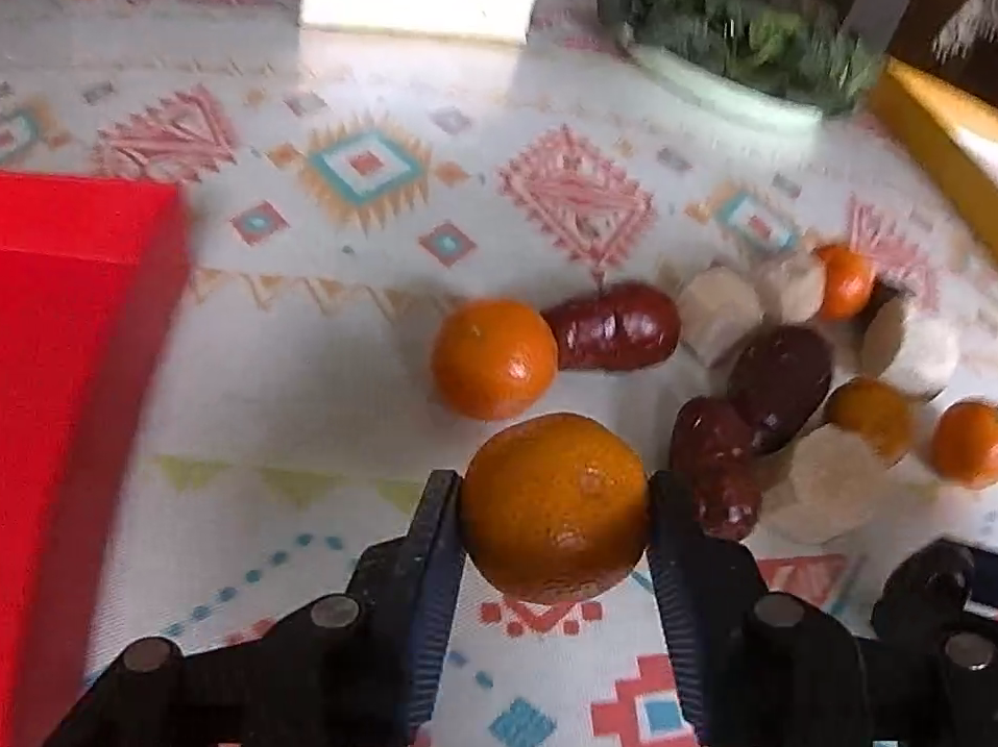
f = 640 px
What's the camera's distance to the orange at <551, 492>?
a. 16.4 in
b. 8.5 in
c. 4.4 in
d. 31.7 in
c. 4.4 in
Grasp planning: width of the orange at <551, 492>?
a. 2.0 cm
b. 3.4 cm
b. 3.4 cm
